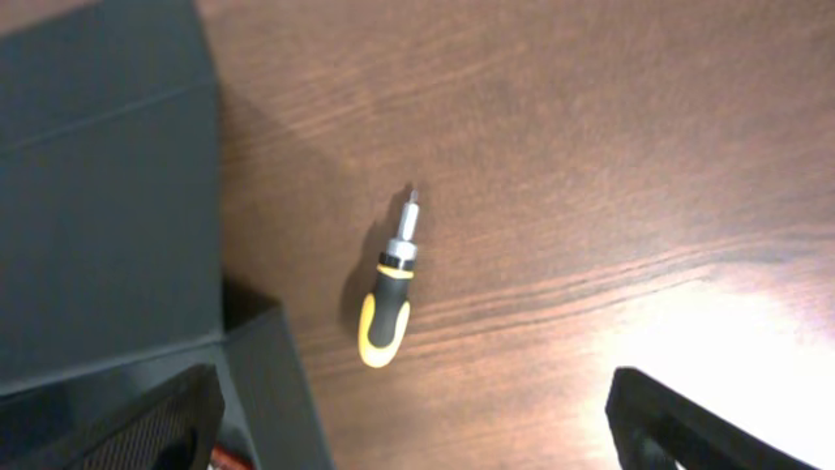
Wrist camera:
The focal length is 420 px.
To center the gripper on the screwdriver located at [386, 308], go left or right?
Left
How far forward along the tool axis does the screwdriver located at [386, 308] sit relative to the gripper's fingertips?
0.153 m
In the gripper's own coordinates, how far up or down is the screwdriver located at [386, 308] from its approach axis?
0.084 m down
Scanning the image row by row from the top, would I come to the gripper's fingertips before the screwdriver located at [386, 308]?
No
